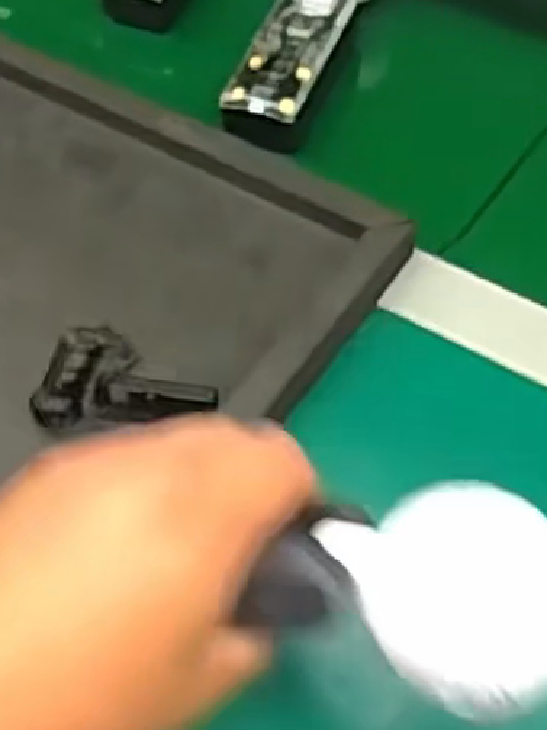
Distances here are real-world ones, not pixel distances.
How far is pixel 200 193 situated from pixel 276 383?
0.448 ft

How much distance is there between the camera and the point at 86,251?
0.557 metres

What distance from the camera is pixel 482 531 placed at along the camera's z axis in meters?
0.319

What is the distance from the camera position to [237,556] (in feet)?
1.065

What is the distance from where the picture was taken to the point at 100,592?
0.306 metres

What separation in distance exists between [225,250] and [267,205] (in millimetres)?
33

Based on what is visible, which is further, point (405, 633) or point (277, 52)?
point (277, 52)

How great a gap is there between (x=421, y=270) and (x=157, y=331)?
136 millimetres

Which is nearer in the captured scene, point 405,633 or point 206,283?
point 405,633

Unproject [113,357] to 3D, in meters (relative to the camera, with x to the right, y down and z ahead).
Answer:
(-0.074, -0.003, 0.501)

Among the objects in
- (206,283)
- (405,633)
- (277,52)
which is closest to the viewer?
(405,633)

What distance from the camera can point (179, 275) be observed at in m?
0.538

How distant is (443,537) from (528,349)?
0.215 m

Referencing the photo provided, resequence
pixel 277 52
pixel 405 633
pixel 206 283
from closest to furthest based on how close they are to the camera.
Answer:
1. pixel 405 633
2. pixel 206 283
3. pixel 277 52

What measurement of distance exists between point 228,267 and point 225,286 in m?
0.012

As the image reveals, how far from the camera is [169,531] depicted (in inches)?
12.47

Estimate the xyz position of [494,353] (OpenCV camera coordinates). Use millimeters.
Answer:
(104, -5, 513)

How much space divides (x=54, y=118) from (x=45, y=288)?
0.112 meters

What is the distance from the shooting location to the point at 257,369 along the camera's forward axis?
19.16 inches

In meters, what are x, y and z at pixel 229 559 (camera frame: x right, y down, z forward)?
(-0.013, 0.059, 0.324)

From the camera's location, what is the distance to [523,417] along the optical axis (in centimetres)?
49.6

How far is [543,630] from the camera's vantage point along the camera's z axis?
31.0 centimetres
